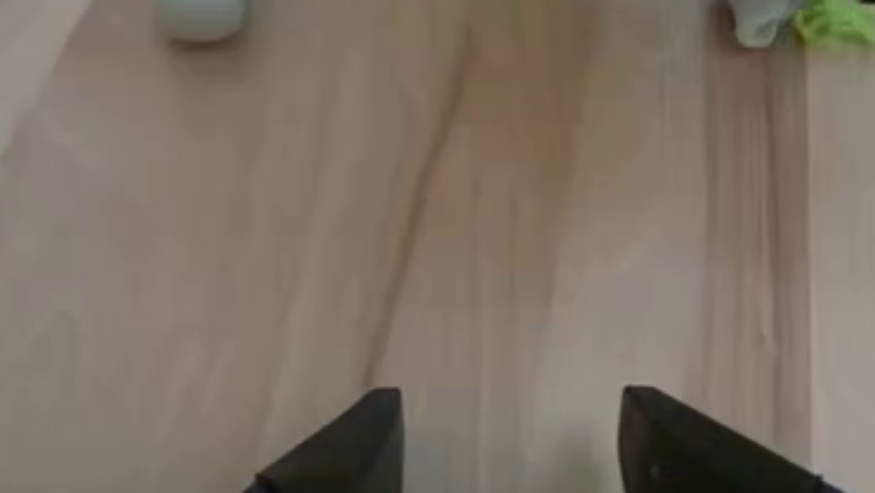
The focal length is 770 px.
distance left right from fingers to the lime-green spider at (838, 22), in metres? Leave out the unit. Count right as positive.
0.081
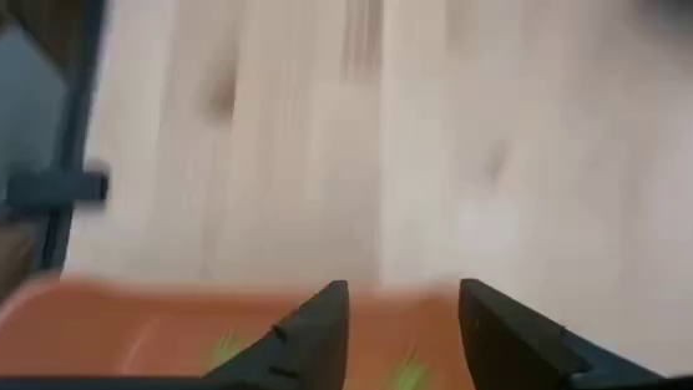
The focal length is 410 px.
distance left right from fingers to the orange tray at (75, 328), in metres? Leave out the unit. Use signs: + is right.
-0.147
